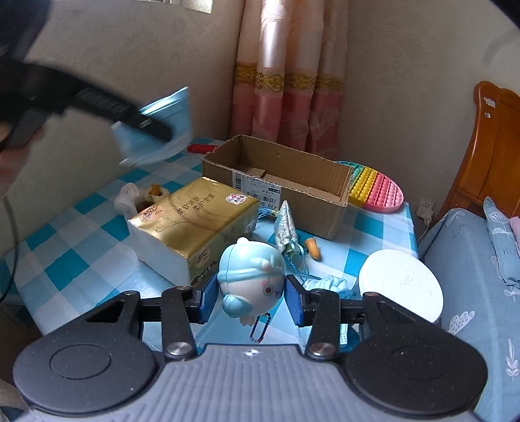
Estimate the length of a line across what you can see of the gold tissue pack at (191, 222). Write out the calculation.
Actual size ≈ 14.2 cm
Edge pixels: (148, 266), (229, 186)
Size in the image = √((229 − 148)² + (266 − 186)²) = 114 px
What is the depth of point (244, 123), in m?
0.707
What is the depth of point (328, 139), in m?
1.017
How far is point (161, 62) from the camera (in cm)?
39.9
